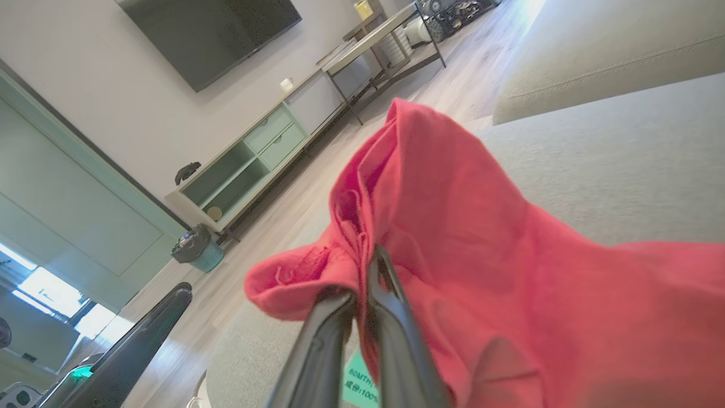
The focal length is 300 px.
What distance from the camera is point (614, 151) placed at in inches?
9.35

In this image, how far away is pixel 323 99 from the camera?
99.81 inches

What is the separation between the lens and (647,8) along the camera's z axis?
426 millimetres

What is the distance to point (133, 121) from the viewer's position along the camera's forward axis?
196.4 centimetres

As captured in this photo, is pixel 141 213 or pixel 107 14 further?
pixel 141 213

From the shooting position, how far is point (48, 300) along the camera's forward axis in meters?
2.066

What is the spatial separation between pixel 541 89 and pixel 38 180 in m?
2.873

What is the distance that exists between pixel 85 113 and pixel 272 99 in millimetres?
1254

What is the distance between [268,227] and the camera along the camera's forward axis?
193.7 cm

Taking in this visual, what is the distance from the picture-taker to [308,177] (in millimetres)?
2204

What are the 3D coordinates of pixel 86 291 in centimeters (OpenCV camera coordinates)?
(-208.7, 65.5, 207.8)

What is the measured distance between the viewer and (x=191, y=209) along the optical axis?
1.969m

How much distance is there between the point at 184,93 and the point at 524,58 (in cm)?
228.6

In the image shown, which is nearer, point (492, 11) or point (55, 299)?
point (55, 299)

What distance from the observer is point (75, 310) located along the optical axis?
215.9 cm

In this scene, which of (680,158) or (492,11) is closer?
(680,158)

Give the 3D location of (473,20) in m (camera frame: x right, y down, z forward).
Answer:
(1.026, -1.694, 2.861)

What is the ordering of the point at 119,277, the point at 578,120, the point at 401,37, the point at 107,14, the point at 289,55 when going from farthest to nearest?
the point at 401,37 → the point at 289,55 → the point at 119,277 → the point at 107,14 → the point at 578,120

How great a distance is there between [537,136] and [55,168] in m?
2.853

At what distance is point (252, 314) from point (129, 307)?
2658 millimetres

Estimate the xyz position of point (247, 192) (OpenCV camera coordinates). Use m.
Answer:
(-0.858, -0.086, 2.209)

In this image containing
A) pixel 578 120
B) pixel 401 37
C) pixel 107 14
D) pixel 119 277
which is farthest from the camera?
pixel 401 37

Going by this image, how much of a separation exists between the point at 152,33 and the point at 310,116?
1.154 metres
